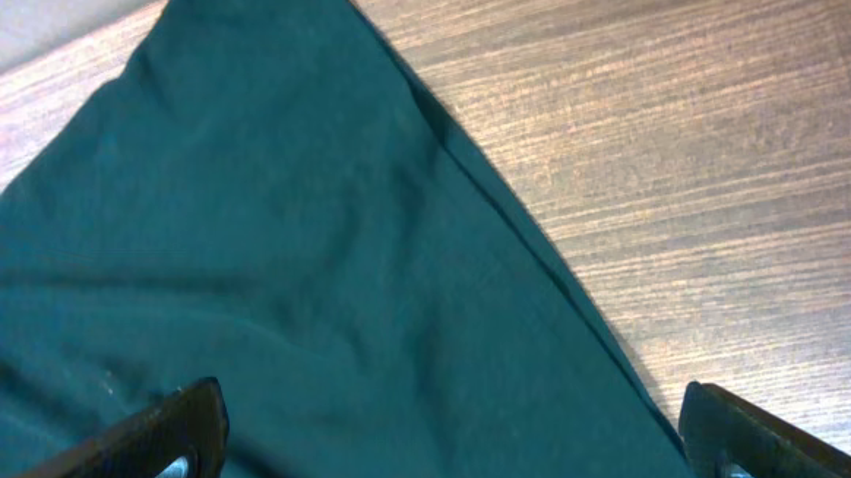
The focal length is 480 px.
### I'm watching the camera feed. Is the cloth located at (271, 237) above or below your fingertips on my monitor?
The cloth located at (271, 237) appears above the fingertips in the picture.

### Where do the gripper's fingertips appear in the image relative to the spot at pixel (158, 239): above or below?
The gripper's fingertips appear below the spot at pixel (158, 239) in the image.

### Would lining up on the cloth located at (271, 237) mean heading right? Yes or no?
No

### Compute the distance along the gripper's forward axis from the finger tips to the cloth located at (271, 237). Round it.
Around 19 cm to go.

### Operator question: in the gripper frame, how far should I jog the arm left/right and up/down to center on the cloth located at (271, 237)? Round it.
It's 12 cm left and 5 cm down.

